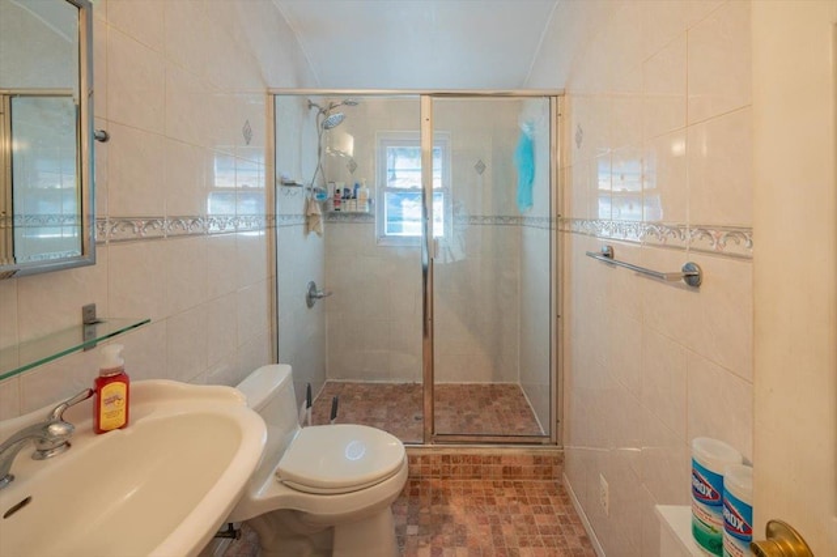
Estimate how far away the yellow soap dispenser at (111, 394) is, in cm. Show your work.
Endpoints: (110, 344), (110, 431)
Actual span ~ 17.7 cm
Span in pixels = 431 - 344 = 87 px
Focal length ~ 420 px
Depth = focal length * actual span / span in pixels = 420 * 17.7 / 87 = 85.4 cm
